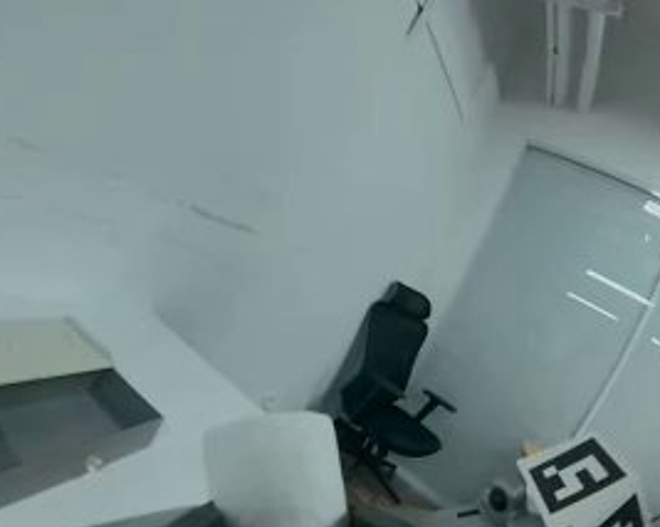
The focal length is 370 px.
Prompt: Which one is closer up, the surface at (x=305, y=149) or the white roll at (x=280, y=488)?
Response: the white roll at (x=280, y=488)

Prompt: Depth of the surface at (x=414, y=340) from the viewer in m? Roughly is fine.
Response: approx. 2.4 m

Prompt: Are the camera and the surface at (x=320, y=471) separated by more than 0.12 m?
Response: no

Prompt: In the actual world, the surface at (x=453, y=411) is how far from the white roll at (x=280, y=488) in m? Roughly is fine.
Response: approx. 2.5 m

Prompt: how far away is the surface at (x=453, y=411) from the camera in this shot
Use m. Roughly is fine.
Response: approx. 2.2 m

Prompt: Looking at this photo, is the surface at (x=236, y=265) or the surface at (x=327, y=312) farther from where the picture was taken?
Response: the surface at (x=327, y=312)

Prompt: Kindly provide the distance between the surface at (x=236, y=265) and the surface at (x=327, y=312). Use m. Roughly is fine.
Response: approx. 0.8 m

